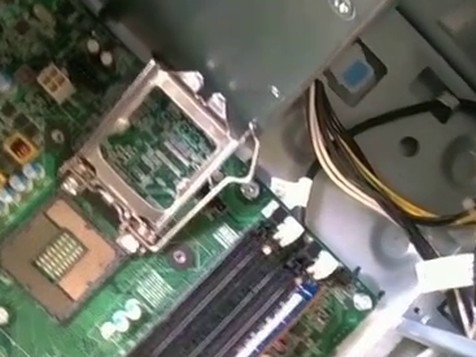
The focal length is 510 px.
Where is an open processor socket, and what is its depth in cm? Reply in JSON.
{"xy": [62, 249], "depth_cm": 22.4}
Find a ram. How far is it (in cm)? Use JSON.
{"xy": [244, 344], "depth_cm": 22.3}
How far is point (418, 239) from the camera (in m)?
0.232
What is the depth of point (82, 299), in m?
0.223
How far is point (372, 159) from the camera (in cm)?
24.3
